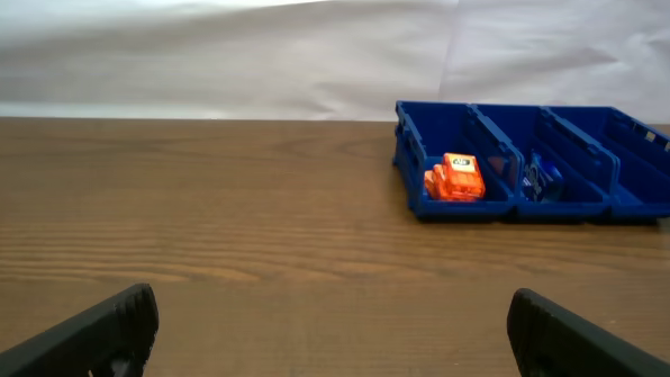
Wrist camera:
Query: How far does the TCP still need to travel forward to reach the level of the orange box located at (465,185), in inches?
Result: about 11.0 in
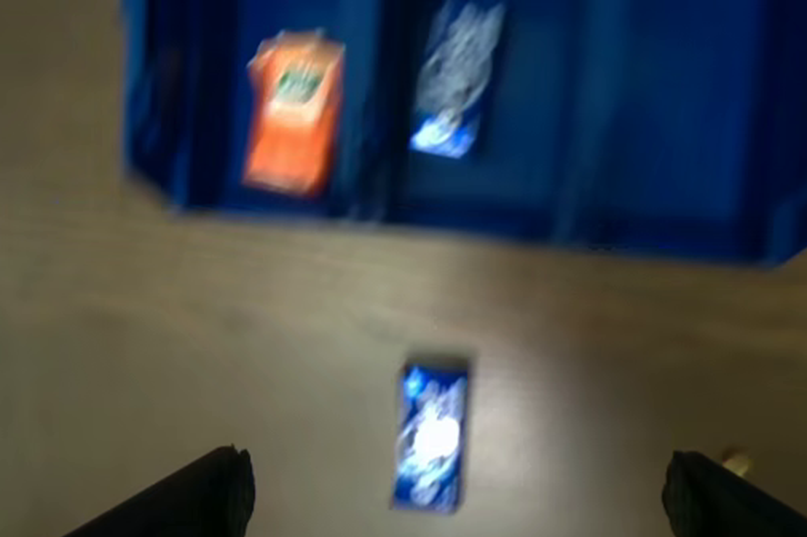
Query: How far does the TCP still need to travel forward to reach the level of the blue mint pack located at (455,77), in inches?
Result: about 8.2 in
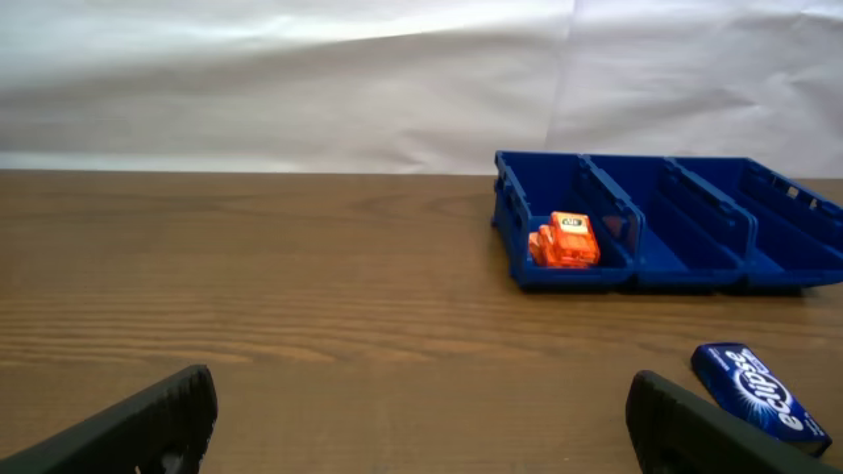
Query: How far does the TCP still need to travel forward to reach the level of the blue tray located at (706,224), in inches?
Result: about 12.7 in
